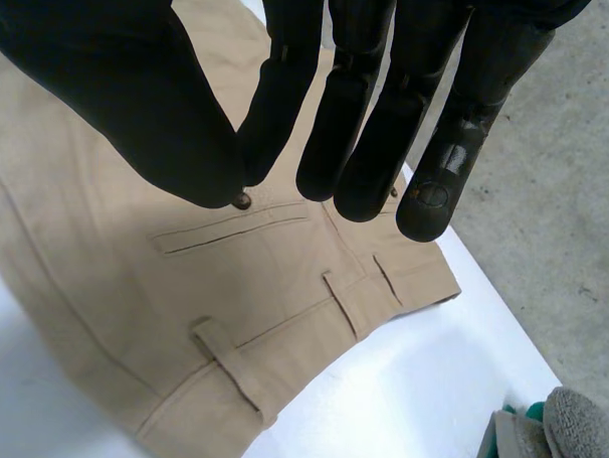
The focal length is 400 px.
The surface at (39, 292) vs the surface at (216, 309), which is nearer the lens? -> The surface at (39, 292).
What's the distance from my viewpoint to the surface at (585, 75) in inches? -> 21.6 inches.
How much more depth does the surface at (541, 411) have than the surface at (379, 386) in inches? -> 4.2 inches.
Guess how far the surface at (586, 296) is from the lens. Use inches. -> 23.0 inches.
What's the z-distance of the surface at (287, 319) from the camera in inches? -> 10.3 inches.
